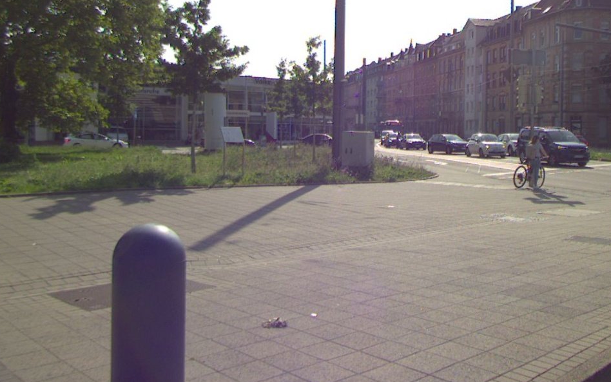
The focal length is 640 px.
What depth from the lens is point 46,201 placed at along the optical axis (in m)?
11.6

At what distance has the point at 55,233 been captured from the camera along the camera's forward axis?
888 centimetres

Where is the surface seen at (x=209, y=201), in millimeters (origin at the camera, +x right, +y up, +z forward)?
(-1819, -184, 12427)

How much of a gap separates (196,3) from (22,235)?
10.5 m

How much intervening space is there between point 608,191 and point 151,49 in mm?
28612

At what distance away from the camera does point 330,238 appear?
9156 millimetres

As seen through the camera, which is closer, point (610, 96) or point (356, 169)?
point (356, 169)

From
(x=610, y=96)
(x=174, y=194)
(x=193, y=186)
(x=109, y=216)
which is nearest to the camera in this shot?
(x=109, y=216)

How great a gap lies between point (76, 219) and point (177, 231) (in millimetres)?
1776

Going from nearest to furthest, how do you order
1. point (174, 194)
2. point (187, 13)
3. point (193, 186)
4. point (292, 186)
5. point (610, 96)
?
point (174, 194)
point (193, 186)
point (292, 186)
point (187, 13)
point (610, 96)

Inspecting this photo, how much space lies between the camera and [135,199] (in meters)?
12.3

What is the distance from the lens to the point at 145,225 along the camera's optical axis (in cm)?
963

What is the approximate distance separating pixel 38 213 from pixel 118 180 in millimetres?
3807

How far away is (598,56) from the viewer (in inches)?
2757

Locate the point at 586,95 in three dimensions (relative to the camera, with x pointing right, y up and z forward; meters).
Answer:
(32.39, 10.50, 71.16)

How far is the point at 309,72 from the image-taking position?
2847cm

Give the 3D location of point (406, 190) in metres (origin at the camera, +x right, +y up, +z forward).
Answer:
(2.57, 0.02, 16.11)

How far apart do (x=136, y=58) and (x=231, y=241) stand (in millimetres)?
26699

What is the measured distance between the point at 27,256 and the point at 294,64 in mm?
21427

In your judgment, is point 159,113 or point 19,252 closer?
point 19,252

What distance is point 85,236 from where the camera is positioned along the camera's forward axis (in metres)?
8.78

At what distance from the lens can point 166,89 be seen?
57.3 feet

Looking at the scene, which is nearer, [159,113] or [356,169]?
[356,169]
